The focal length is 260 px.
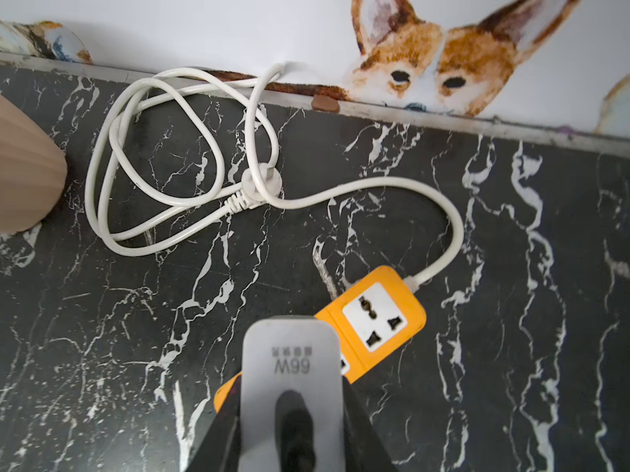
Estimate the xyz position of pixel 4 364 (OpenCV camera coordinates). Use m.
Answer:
(-0.288, 0.112, 0.221)

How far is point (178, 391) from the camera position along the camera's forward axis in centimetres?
21.2

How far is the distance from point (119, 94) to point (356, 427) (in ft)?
1.24

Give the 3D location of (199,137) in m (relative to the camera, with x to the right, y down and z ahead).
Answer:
(-0.121, -0.096, 0.268)

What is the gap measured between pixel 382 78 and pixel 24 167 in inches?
13.30

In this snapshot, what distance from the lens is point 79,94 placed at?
29.0 cm

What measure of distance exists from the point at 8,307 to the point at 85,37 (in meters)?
0.29

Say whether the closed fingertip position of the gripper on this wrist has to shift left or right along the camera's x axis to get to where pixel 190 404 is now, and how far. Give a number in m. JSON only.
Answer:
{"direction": "left", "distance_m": 0.096}

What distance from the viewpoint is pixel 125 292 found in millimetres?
233

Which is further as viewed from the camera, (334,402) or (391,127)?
(391,127)

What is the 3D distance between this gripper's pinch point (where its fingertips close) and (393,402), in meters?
0.15

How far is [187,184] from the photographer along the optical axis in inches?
10.08

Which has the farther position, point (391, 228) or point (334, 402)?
point (391, 228)

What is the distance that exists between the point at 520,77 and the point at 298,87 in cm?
19.9

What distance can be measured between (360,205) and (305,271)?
0.08 metres

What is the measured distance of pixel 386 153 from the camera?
0.26 metres

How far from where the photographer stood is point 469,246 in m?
0.23

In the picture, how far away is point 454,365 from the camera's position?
212 millimetres

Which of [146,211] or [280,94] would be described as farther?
[280,94]

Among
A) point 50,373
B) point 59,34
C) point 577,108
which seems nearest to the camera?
point 50,373

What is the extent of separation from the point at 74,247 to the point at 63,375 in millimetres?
110

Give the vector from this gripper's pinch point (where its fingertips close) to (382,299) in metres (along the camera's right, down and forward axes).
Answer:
(0.055, -0.009, 0.100)

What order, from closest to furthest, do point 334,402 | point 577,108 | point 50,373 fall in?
point 334,402
point 50,373
point 577,108

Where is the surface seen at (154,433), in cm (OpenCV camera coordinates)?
(-13.2, 15.1, 20.5)

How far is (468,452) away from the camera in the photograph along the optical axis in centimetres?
19.7

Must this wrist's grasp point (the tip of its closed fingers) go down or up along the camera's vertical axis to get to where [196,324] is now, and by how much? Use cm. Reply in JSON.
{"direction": "down", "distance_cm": 2.1}

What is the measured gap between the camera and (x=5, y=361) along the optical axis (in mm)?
222
